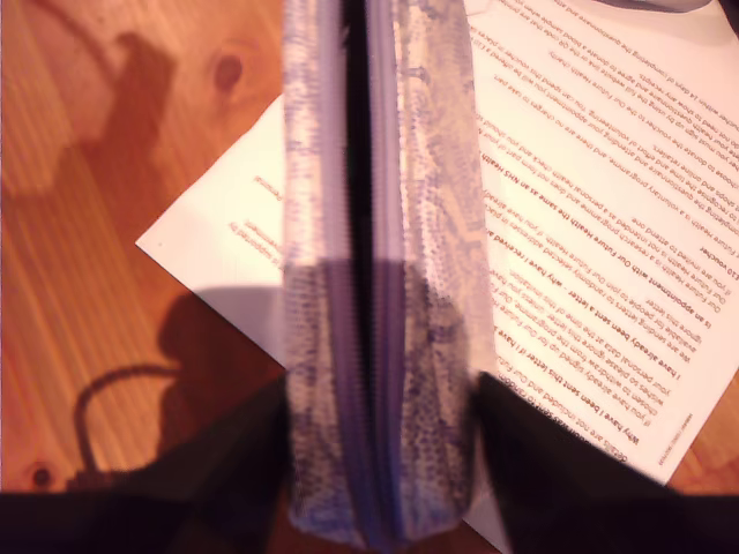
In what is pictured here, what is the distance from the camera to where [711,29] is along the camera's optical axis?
9.32 inches

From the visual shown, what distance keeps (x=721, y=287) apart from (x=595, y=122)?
0.083 m

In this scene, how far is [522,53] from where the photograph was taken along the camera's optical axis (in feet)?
0.746

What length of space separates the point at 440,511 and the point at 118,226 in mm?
159

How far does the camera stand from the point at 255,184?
0.678ft

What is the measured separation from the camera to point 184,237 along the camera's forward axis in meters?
0.200

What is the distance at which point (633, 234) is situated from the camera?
211 millimetres

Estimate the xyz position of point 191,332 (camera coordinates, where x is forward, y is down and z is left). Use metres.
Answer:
(0.192, 0.019, 0.068)

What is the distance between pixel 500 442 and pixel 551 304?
10.2 centimetres

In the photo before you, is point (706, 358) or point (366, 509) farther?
point (706, 358)

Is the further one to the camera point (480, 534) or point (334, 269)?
point (480, 534)

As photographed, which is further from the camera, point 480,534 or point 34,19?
point 34,19

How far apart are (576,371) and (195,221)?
0.510 feet

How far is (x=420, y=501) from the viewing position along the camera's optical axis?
4.25 inches

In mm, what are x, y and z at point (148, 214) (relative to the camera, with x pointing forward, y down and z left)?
(201, -25, 88)

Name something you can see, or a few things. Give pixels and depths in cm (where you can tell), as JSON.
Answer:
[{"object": "zip bag", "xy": [427, 231]}, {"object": "zipper", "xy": [375, 369], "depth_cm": 10.7}]

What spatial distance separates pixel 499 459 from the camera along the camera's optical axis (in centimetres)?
11.4

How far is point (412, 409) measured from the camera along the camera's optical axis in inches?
4.11
